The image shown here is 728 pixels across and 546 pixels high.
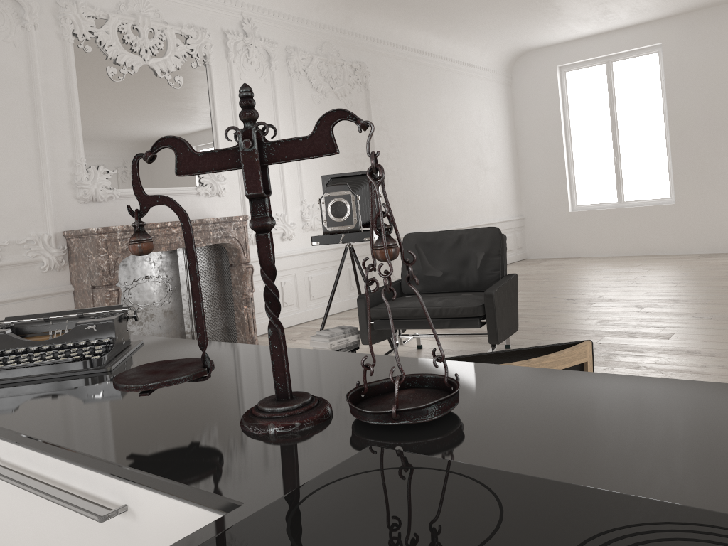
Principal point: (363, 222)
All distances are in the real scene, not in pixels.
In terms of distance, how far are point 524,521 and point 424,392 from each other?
1.19 feet

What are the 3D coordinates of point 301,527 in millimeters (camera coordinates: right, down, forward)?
(-57, 275, 567)

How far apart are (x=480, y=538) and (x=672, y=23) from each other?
11.2 metres

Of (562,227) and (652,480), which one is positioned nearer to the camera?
(652,480)

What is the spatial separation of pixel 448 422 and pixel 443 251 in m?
4.15

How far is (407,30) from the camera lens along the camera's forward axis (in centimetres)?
887

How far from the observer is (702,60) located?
32.3ft

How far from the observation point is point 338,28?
307 inches

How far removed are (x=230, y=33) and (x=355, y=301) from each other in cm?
341

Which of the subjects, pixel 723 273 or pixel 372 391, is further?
pixel 723 273

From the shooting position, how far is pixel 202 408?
992mm

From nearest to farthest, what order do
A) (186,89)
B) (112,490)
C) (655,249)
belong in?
1. (112,490)
2. (186,89)
3. (655,249)

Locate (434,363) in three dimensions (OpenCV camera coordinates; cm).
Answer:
(10, 20, 89)

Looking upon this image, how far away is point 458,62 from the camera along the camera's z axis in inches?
401

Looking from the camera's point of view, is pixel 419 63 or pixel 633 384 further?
pixel 419 63

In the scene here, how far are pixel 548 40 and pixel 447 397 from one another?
11.0 meters

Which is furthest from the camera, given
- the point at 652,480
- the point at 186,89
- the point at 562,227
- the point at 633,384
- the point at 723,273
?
the point at 562,227

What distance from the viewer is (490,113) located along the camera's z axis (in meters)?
11.0

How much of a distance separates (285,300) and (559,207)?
6.48 m

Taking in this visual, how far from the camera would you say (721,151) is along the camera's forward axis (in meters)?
9.77

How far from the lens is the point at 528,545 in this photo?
19.8 inches

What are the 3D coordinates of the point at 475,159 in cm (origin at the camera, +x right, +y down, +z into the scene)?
(186, -105, 1048)

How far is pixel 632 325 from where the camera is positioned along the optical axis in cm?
533
